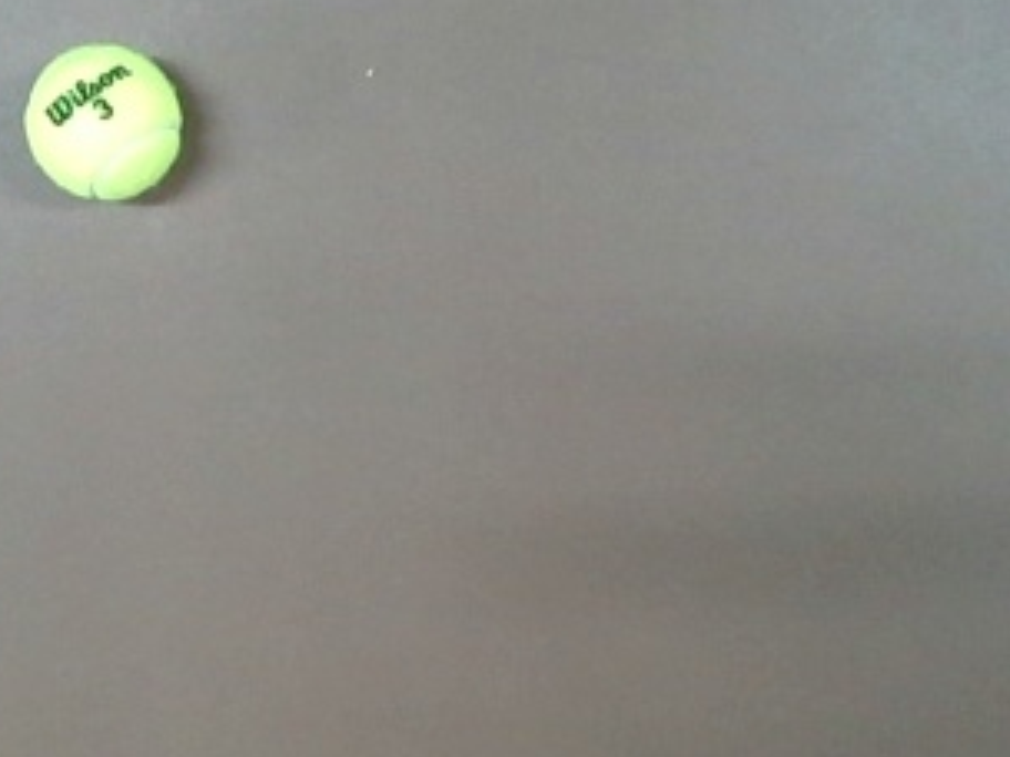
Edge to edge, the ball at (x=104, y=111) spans 2.6 inches.
